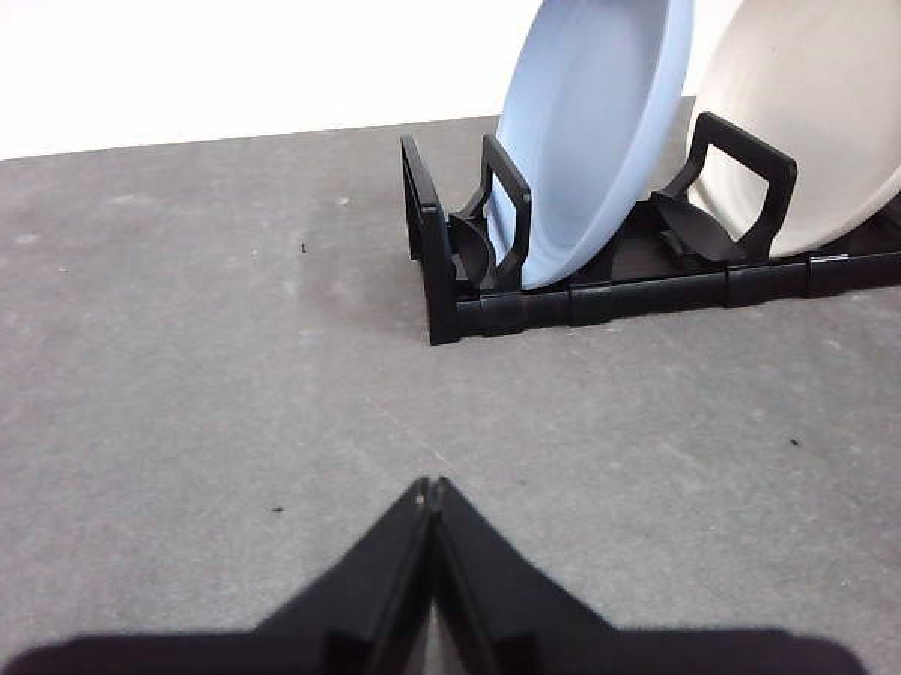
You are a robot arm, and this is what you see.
How much up-down offset separates the blue plate seen at x=600, y=136 from the TCP's approach line in the tool frame? [millimetres] Positive means down.
Answer: -56
Along the gripper's pointing direction, would the blue plate seen at x=600, y=136 lie beyond a 100 millimeters advance?
Answer: Yep.
In this wrist-cam shot, is the yellow plate seen at x=811, y=121 on the left or the right side of the fingers?
Answer: right
What lateral offset separates the blue plate seen at x=600, y=136 from the gripper's fingertips? [millimetres] Positive means right.
Answer: 91
Report the depth value at the yellow plate seen at x=811, y=121. [millimetres]
Answer: 407
State the up/down offset of the yellow plate seen at x=811, y=121 from the gripper's pointing line in the tool frame. [millimetres] Positive means down.
Answer: -62
